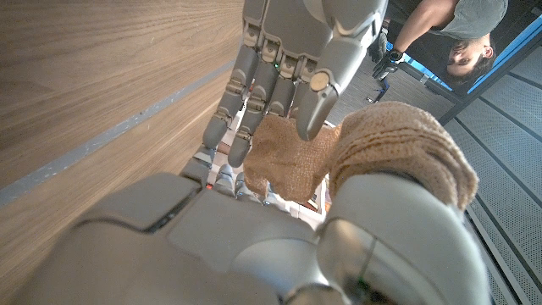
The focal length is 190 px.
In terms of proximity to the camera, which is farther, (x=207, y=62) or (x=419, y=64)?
(x=419, y=64)

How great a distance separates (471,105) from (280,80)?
6.341 feet

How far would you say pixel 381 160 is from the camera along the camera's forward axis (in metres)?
0.079

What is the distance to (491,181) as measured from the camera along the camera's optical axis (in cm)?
110.2

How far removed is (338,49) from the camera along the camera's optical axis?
4.83 inches

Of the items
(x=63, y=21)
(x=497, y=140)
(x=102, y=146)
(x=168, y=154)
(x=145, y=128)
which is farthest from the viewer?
(x=497, y=140)

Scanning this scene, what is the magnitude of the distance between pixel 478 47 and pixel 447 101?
1.357 feet

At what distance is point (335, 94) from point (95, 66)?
9.64 inches

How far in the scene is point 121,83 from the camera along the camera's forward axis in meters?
0.236

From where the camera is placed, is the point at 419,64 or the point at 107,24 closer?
the point at 107,24

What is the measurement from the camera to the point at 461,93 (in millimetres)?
1412

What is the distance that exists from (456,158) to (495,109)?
71.67 inches

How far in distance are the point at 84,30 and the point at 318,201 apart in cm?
68.2

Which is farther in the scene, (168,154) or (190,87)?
(168,154)

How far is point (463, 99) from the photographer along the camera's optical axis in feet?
4.698

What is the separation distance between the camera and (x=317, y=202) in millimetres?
698

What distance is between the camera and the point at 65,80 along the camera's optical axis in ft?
0.585

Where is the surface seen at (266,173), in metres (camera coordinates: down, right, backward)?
(0.009, -0.006, -0.131)

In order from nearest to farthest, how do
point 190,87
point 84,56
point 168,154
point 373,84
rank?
point 84,56 < point 190,87 < point 168,154 < point 373,84

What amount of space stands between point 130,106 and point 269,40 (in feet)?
0.735

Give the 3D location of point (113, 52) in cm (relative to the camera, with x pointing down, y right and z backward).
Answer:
(-10.9, -17.7, -20.8)

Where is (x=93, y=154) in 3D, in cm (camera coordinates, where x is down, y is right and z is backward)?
(-0.5, -23.6, -24.6)

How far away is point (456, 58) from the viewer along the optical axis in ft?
4.247
